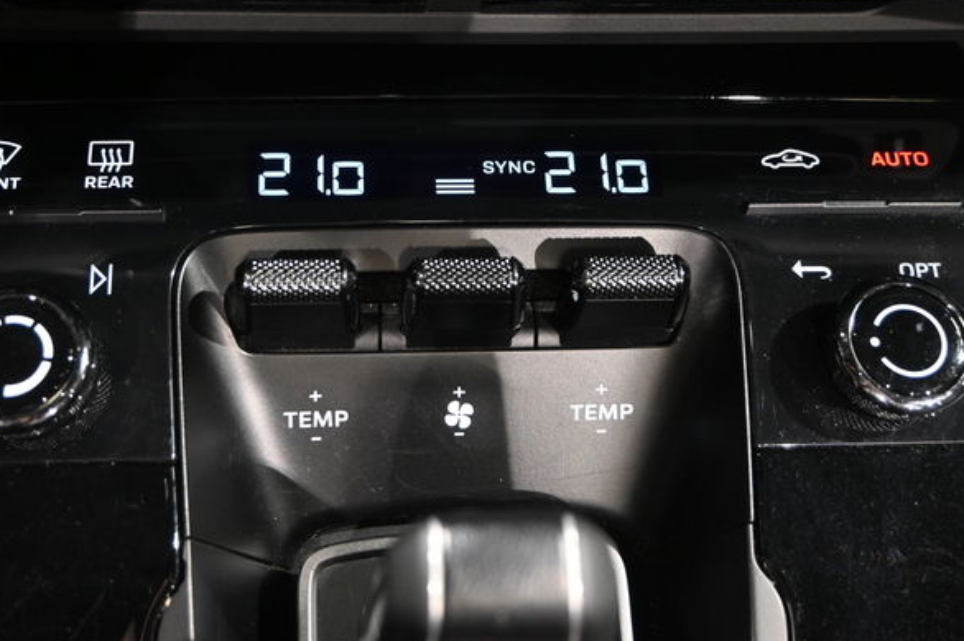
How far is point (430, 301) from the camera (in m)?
0.307
